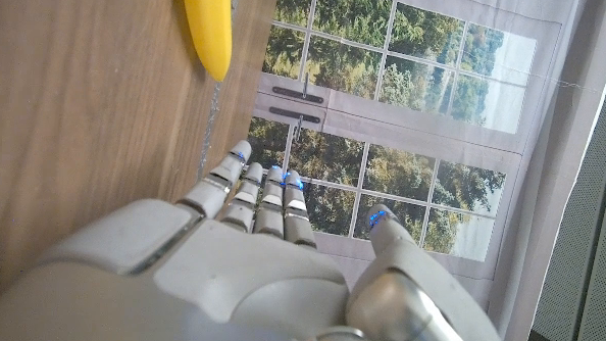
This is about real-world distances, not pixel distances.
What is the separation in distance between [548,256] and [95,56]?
96.3cm

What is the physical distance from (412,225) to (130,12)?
2.117ft

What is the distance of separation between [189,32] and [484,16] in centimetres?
73.3

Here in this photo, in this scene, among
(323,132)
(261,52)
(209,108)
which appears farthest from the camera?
(323,132)

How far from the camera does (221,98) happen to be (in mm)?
326

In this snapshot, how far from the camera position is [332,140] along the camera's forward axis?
0.577 m

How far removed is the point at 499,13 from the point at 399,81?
309 millimetres

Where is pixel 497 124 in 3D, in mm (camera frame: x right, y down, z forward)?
(522, -114, 604)

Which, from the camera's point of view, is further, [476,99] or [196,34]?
[476,99]

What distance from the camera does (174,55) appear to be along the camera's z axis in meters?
0.194

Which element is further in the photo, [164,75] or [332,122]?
[332,122]

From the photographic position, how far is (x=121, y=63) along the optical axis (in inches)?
5.60

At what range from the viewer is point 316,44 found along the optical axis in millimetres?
575

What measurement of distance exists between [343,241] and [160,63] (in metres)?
0.517

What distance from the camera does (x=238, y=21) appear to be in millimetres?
328

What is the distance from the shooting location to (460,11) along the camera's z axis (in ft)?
1.944

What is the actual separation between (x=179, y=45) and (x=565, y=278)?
1.636 meters

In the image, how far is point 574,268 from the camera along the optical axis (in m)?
0.978

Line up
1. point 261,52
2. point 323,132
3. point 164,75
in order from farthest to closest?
point 323,132 → point 261,52 → point 164,75

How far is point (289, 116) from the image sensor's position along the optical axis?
56.9cm

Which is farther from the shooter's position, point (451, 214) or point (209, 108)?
point (451, 214)

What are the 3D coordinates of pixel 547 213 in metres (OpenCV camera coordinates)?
(0.660, 0.109, 0.595)

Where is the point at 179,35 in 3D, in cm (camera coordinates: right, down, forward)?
(-10.1, -10.2, 19.5)
